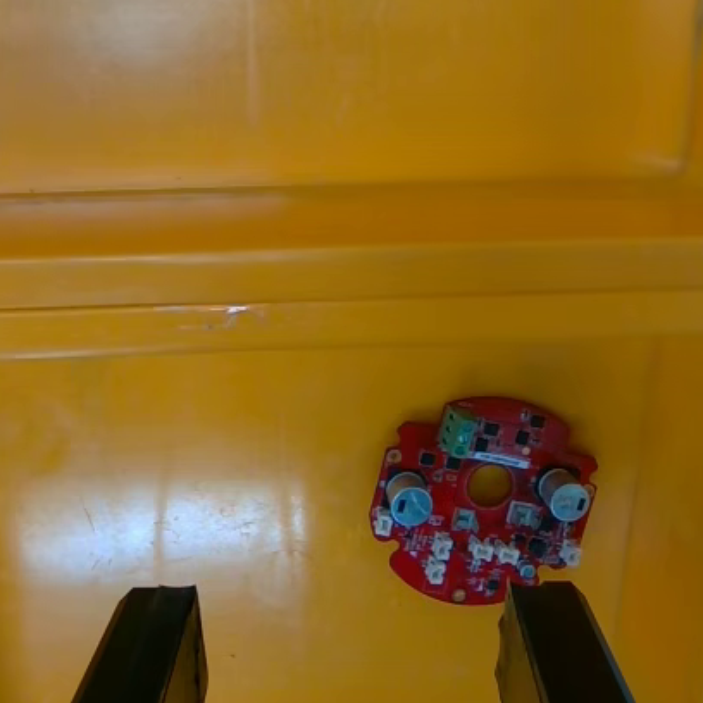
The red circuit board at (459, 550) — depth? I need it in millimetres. 278 millimetres
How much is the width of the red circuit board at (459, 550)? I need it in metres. 0.089 metres
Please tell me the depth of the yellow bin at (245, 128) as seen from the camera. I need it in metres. 0.234 metres
